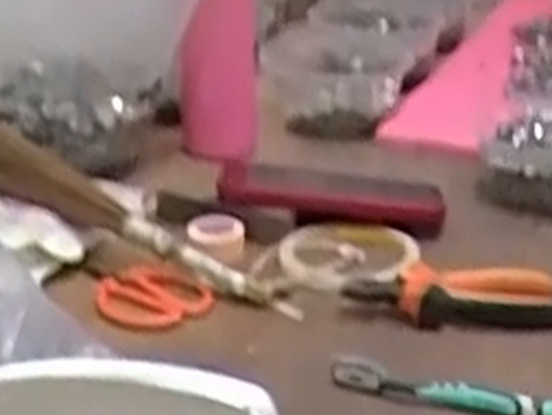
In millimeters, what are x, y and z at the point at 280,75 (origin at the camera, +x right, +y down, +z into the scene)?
(5, -119, 1176)

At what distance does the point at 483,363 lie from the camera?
78.6 cm

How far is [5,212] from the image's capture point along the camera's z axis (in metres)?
0.903

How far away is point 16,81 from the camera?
98.5 cm

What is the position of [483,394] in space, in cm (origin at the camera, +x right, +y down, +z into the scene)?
(11.6, 10.4, 70.8)

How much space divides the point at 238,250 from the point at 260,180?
143 mm

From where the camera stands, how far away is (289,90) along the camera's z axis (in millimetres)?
1173

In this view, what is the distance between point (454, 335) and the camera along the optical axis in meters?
0.797

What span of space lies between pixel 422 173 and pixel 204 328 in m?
0.320

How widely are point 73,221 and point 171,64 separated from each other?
0.666 ft

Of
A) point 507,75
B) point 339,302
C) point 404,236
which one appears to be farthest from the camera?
point 507,75

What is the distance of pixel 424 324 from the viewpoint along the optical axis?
81.2 centimetres

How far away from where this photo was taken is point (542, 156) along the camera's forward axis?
996 millimetres

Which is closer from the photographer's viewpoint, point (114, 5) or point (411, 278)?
point (411, 278)

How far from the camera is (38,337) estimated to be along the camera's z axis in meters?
0.720

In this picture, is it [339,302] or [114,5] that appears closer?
[339,302]

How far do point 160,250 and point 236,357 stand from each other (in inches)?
4.83

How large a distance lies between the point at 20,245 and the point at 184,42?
0.245 metres

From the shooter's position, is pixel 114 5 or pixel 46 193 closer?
pixel 46 193

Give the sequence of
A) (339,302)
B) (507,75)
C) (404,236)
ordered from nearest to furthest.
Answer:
(339,302) < (404,236) < (507,75)

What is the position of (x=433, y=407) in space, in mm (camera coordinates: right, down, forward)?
(89, 114, 724)

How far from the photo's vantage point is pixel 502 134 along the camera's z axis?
1029 millimetres
